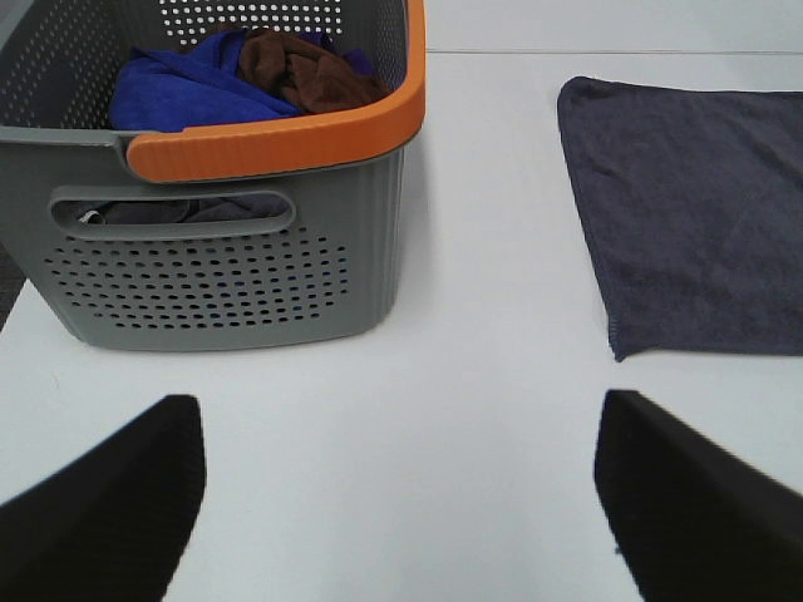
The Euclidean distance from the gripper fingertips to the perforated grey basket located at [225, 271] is 26.0 cm.
